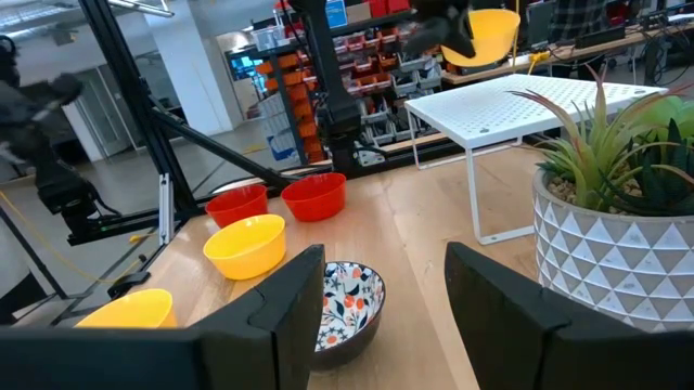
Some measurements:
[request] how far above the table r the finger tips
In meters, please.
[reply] roughly 0.191 m
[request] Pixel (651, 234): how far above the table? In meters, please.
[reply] roughly 0.118 m
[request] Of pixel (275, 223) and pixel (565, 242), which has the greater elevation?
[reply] pixel (565, 242)
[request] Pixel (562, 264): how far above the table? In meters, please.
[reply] roughly 0.079 m
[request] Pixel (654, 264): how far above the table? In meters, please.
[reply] roughly 0.098 m
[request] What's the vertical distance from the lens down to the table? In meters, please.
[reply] roughly 0.252 m
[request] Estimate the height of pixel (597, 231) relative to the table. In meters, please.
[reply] roughly 0.114 m
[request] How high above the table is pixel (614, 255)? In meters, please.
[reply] roughly 0.099 m
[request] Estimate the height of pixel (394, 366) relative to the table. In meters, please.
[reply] roughly 0.000 m
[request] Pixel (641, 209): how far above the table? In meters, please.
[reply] roughly 0.122 m
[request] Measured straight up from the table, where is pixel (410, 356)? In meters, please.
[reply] roughly 0.000 m
